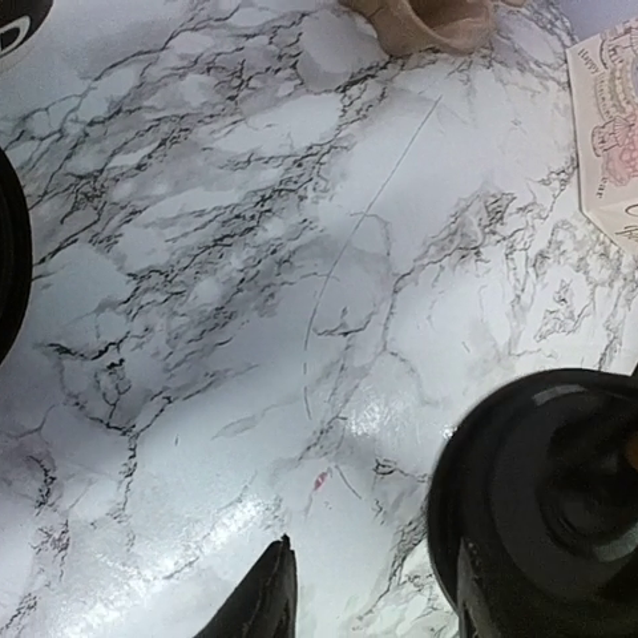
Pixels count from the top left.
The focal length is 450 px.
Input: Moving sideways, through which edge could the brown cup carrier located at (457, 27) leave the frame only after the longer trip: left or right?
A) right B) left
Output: B)
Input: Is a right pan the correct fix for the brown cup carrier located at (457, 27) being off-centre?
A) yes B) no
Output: A)
